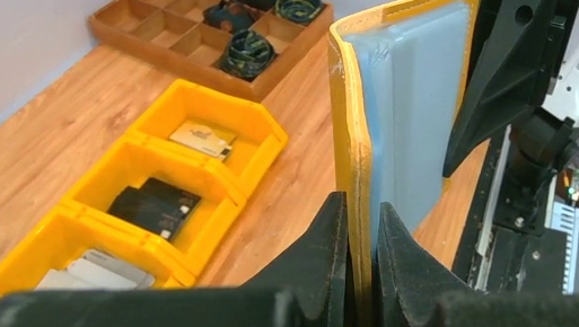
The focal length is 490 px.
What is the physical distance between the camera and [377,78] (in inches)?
5.44

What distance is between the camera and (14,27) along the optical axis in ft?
2.588

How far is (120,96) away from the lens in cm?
84.2

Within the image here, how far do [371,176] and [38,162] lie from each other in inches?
29.71

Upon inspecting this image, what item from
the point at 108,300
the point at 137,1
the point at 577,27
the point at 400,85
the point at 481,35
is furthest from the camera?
the point at 137,1

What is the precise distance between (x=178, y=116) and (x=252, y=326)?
2.444 ft

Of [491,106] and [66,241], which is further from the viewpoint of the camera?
[66,241]

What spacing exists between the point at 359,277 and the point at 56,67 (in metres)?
0.896

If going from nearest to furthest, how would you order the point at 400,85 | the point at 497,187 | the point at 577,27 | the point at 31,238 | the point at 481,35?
the point at 400,85 → the point at 481,35 → the point at 31,238 → the point at 497,187 → the point at 577,27

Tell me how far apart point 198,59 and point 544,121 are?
583 mm

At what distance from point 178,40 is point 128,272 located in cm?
41.4

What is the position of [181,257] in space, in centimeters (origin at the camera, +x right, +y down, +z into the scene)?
(-12.1, 10.7, 58.8)

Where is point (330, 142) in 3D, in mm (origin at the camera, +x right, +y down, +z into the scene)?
(65, -33, 757)

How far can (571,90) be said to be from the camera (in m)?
0.543

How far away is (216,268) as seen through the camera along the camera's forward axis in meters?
0.638

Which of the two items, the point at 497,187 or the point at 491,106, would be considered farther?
the point at 497,187

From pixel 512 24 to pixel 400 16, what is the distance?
8.5 cm

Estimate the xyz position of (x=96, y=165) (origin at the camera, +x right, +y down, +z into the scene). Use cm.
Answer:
(-23.7, 0.1, 65.4)

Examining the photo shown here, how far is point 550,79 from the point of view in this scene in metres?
0.243

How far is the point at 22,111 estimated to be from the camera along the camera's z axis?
2.718ft

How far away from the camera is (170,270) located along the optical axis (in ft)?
1.907

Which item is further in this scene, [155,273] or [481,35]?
[155,273]

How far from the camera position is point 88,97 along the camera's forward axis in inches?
33.16
